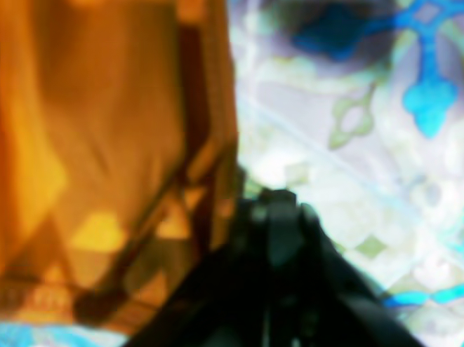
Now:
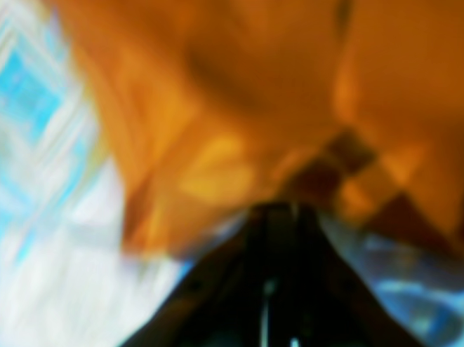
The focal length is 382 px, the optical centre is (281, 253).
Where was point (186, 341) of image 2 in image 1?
on the gripper
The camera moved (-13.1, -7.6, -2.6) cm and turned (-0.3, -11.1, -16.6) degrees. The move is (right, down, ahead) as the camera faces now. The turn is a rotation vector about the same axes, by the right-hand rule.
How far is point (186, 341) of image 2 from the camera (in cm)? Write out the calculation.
Match in image 1: it moves with the camera, so can't triangulate
Estimated depth ≈ 7.3 cm
